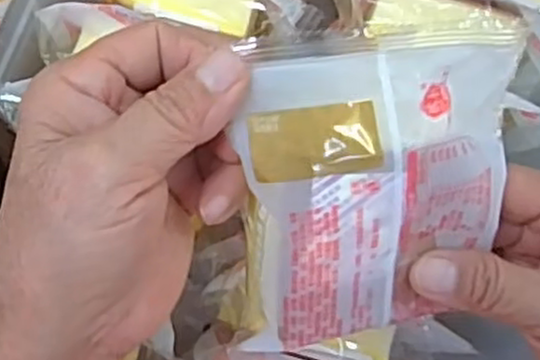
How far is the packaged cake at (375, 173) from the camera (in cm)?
24.9
